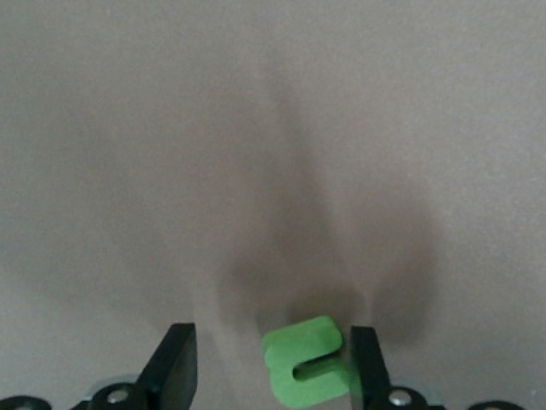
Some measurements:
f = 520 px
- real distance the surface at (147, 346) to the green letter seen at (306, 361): 53 mm
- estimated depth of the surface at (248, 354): 168 mm
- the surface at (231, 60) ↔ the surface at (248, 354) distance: 92 mm
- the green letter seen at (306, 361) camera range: 158 mm
